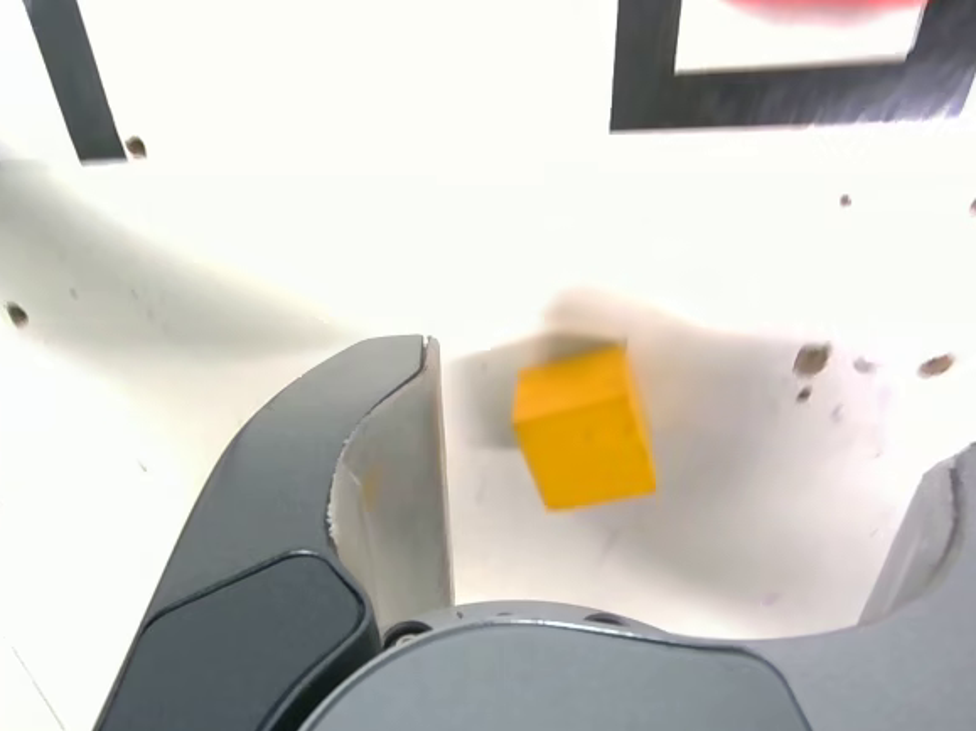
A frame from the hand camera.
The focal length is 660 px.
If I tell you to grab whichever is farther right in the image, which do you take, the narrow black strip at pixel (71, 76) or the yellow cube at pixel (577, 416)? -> The yellow cube.
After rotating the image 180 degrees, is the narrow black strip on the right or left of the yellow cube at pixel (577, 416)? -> Right.
